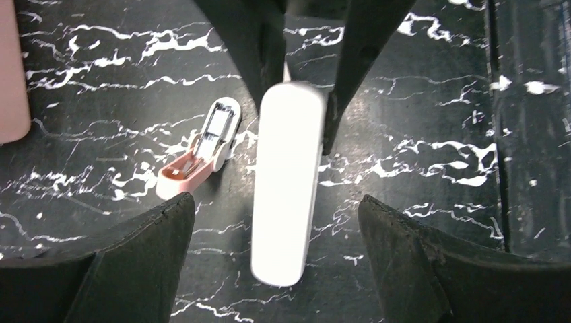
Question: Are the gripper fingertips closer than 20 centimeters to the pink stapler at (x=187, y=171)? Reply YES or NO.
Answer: YES

